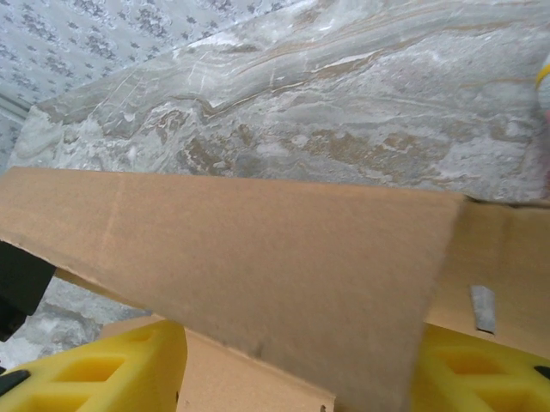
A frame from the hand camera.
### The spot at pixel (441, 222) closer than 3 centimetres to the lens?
No

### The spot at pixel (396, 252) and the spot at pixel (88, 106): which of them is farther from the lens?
The spot at pixel (88, 106)

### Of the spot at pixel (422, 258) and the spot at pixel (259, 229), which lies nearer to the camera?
The spot at pixel (422, 258)

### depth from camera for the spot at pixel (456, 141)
25.1 centimetres

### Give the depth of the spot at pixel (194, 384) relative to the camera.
26.8 centimetres

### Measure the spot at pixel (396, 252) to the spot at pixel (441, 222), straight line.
1.0 centimetres

